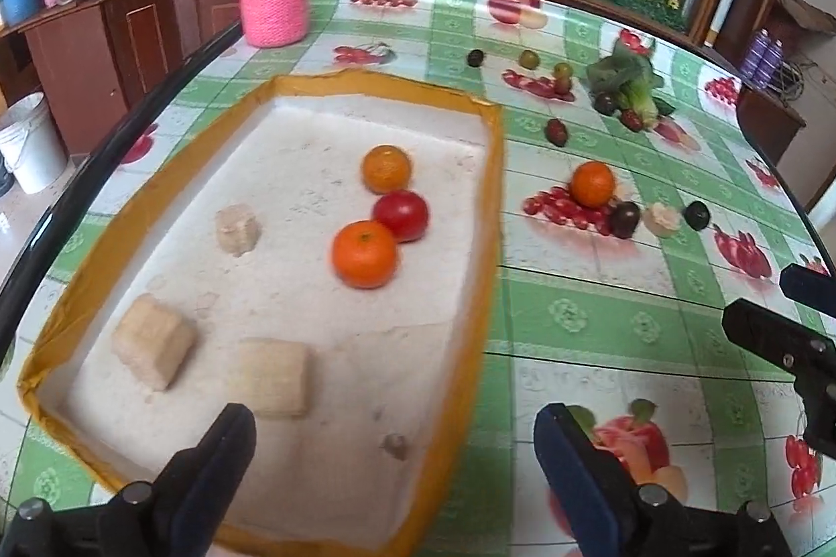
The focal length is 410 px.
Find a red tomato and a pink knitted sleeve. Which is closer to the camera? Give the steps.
Red tomato: at (400, 216), depth ≈ 21.9 cm
Pink knitted sleeve: at (274, 3), depth ≈ 34.8 cm
Comparison: 21.9 < 34.8
Answer: red tomato
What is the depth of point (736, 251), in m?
0.282
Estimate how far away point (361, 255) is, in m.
0.200
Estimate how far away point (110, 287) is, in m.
0.186
